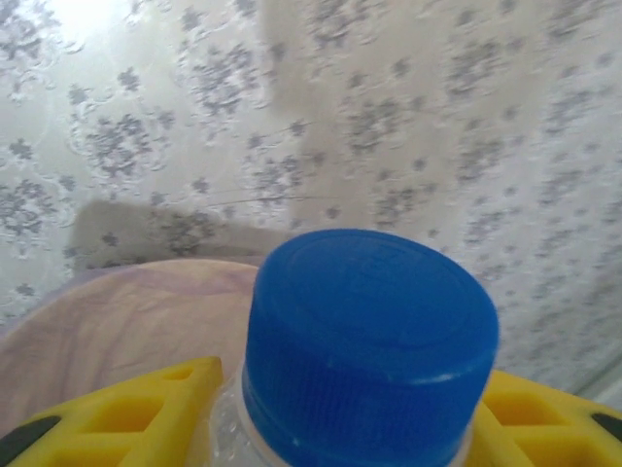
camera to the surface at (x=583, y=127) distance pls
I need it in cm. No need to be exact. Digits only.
35
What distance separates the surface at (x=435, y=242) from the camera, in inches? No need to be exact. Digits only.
16
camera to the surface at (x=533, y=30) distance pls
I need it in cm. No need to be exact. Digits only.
28
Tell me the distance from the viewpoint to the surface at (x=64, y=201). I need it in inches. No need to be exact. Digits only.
11
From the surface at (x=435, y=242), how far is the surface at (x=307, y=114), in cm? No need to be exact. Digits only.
20
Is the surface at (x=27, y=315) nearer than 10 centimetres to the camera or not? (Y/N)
N
